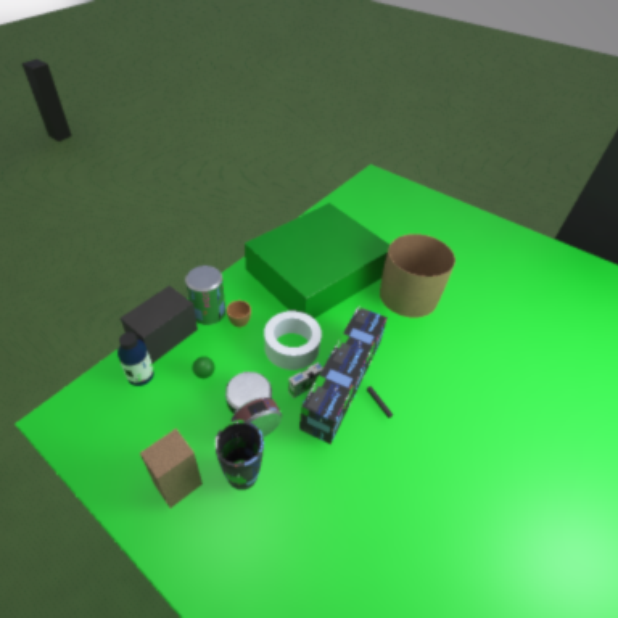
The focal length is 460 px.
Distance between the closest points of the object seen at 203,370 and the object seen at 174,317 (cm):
7 centimetres
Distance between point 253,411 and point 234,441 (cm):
6 centimetres
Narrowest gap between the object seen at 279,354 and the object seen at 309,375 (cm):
3 centimetres
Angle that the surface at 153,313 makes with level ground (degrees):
0°
